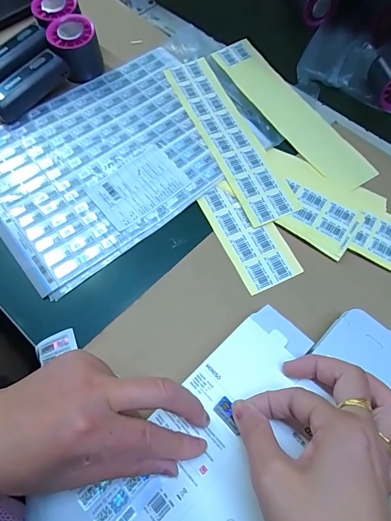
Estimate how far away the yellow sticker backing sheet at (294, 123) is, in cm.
43.1
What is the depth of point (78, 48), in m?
0.406
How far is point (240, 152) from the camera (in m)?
0.415
